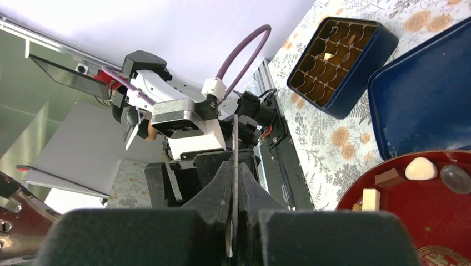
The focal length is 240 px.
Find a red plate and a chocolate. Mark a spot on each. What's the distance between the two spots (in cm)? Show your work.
Red plate: at (432, 209), depth ≈ 30.7 cm
Chocolate: at (390, 178), depth ≈ 34.5 cm
Gap across the image ≈ 4.5 cm
Depth gap = 34.5 − 30.7 = 3.8 cm
Total distance = √(gap across the image² + depth gap²) = √(4.5² + 3.8²) = 5.9 cm
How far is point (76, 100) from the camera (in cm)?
276.5
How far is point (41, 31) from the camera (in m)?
0.780
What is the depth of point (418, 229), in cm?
31.2
